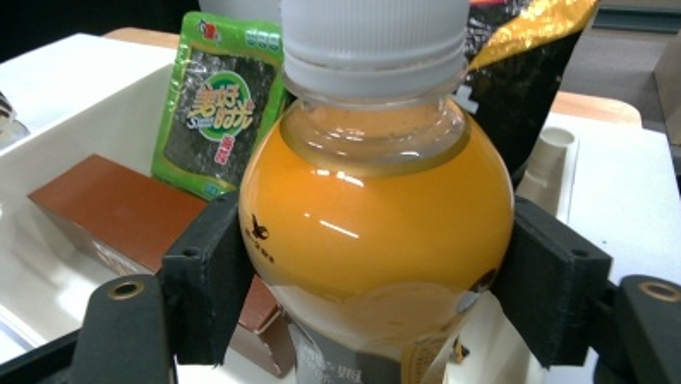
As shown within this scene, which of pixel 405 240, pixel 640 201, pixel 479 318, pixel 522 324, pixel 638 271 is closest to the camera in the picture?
pixel 405 240

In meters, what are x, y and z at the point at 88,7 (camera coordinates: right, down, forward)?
(-0.904, -0.661, 1.307)

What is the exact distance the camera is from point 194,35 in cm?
26.7

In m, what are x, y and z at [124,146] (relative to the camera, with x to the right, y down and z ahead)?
(-0.164, -0.034, 0.277)

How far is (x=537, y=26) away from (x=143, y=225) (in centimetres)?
20.1

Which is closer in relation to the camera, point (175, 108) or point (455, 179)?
point (455, 179)

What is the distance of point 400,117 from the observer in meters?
0.064

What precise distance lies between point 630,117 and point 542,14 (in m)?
0.321

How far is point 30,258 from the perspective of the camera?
221 millimetres

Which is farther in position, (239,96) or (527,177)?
(239,96)

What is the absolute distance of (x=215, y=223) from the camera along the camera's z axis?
0.082 m

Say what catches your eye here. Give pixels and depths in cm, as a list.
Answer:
- orange juice bottle [376,208]: 6.3 cm

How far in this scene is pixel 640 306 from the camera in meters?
0.061

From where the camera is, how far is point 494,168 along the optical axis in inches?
2.92

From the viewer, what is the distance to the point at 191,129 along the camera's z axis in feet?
0.888

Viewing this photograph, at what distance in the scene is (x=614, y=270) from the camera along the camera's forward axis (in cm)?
22.6

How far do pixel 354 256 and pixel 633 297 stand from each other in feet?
0.155

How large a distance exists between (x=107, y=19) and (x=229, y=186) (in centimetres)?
151.0
